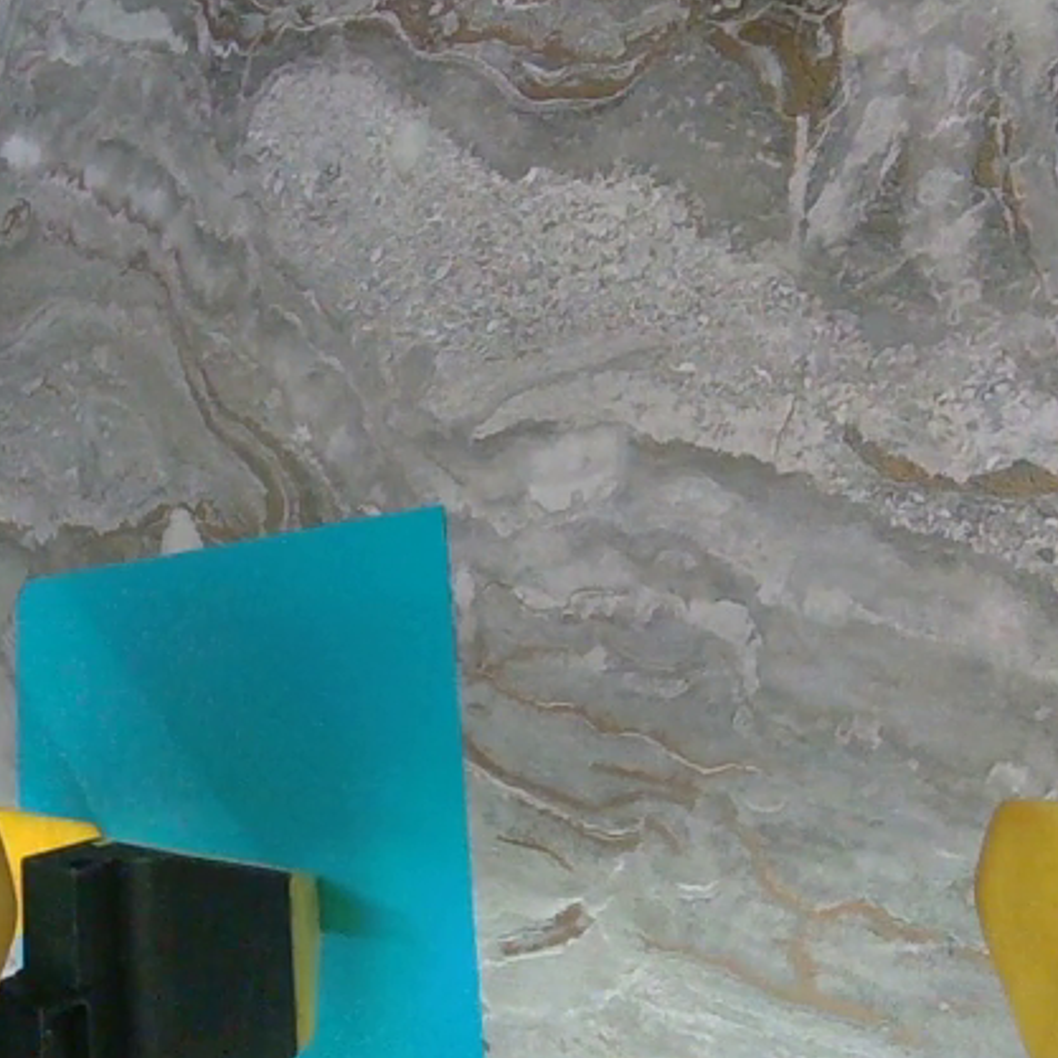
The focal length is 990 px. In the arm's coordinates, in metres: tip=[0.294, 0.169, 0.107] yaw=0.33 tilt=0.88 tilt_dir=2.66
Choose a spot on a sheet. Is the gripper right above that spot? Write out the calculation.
Sheet: at (254, 686)
Where the gripper would land: (850, 756)
Offset right in the image ≈ -0.153 m
Offset up in the image ≈ 0.010 m
Image right, in the arm's axes = (cos(yaw), sin(yaw)) = (cos(0.33), sin(0.33)) = (0.946, 0.324)
Image up, in the arm's axes = (-sin(yaw), cos(yaw)) = (-0.324, 0.946)
Move = offset right * image right + offset up * image up = -0.153 * (0.946, 0.324) + 0.010 * (-0.324, 0.946) = (-0.148, -0.040) m
Goal = tip + move = (0.294, 0.169) + (-0.148, -0.040) = (0.146, 0.129) m
Distance to move = sqrt((-0.148)^2 + (-0.040)^2) = 0.153 m
Lined up (within 0.02 m)? 0.153 >= 0.02, so no
